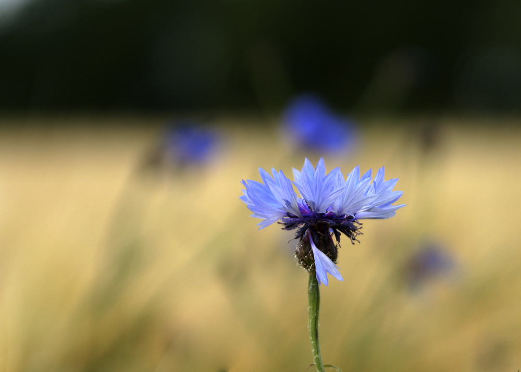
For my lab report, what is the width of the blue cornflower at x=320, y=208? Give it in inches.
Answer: 1.4
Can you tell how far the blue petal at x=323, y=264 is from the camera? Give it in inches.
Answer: 6.6
